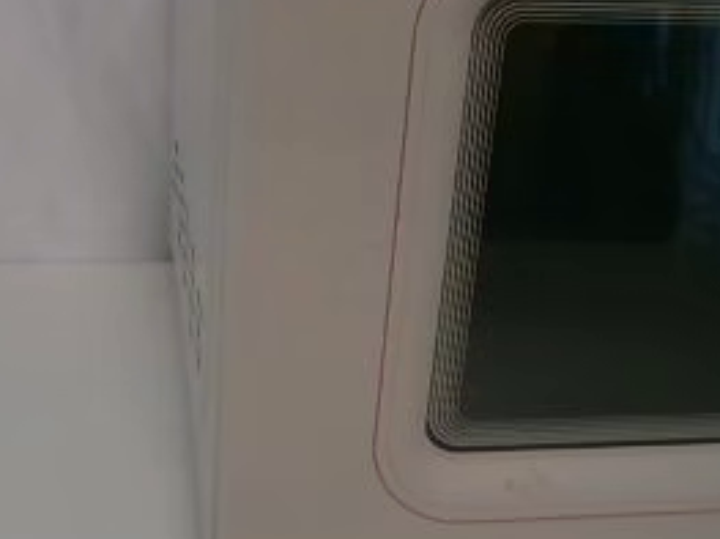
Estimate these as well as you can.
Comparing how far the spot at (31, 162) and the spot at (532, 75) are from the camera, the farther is the spot at (31, 162).
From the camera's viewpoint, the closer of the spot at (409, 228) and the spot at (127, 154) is the spot at (409, 228).
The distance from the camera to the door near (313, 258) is 25.1 centimeters.
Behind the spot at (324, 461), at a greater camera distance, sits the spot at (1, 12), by 22.4 centimeters.
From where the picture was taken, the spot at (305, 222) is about 24.7 centimeters away.
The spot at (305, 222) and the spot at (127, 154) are 32.0 centimeters apart.
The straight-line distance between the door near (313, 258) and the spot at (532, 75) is 6.5 centimeters.
